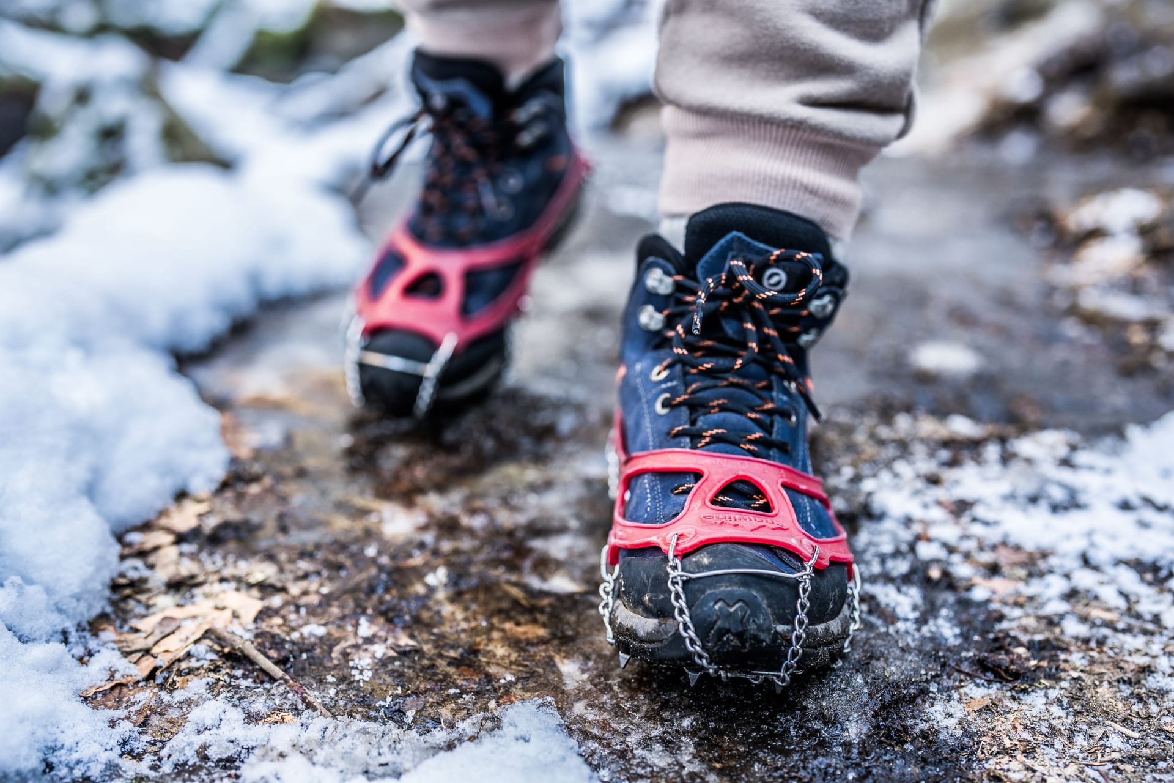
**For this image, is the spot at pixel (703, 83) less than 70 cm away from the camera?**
Yes.

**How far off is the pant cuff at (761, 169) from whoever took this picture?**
That's 51.0 cm.

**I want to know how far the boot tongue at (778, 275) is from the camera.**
50.9 cm or so.

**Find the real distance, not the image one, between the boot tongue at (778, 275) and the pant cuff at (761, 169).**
Approximately 5.3 cm.

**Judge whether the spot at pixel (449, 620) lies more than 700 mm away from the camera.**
No.

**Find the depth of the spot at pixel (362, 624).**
That's 49.6 cm.

